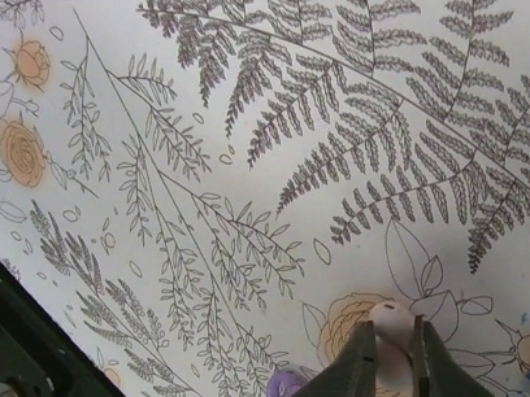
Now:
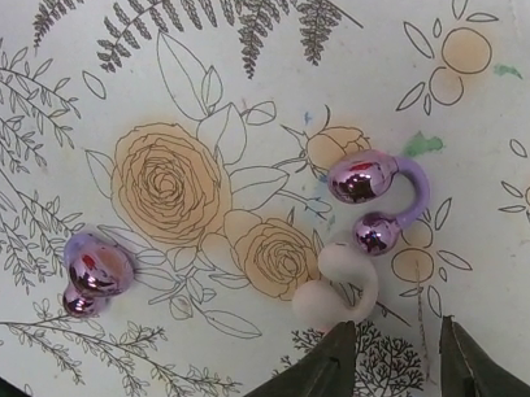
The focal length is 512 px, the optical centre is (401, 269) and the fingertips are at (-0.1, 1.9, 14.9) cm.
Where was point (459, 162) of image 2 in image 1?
out of view
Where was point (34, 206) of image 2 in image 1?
[248, 338]
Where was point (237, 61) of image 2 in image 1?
[462, 256]
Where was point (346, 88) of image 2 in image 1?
out of view
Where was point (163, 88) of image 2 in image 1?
[384, 266]
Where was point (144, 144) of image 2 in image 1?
[358, 309]
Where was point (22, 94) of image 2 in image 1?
[258, 247]
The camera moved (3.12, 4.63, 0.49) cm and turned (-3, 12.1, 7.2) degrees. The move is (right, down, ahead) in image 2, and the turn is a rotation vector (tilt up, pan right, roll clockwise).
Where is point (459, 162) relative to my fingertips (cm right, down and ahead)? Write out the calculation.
Same point in image 1: out of view, so can't triangulate
Depth by eye ≈ 14.1 cm
Right of the camera = (x - centre x) * depth / focal length = (459 - 401) * 14.1 / 512 = 1.6 cm
Down from the camera = (y - centre y) * depth / focal length = (162 - 269) * 14.1 / 512 = -2.9 cm
Offset = (right, down, depth) - fingertips = (1.6, -2.9, 14.1) - (-0.1, 1.9, 14.9) = (1.7, -4.8, -0.8) cm
Between the fingers? no
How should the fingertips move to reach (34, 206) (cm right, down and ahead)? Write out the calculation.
Same point in image 1: (248, 338)
Lens distortion: small
Corrected for the turn = (248, 338) rotated by (3, -12.1, -7.2) degrees = (132, 343)
Shift in y = 343 - 206 = 137 px
Pixels from centre = 343 - 269 = 74 px
Depth = (focal length * move down - pixels from centre * move ahead) / shift = (512 * 4.63 - 74 * 0.49) / 137 = (2370.56 - 36.26) / 137 = 2334.3 / 137 = 17.0 cm
Right of the camera ≈ -12.4 cm
Down from the camera ≈ -2.1 cm
Offset = (right, down, depth) - fingertips = (-12.4, -2.1, 17.0) - (-0.1, 1.9, 14.9) = (-12.3, -4.0, 2.1) cm
Between the fingers? no
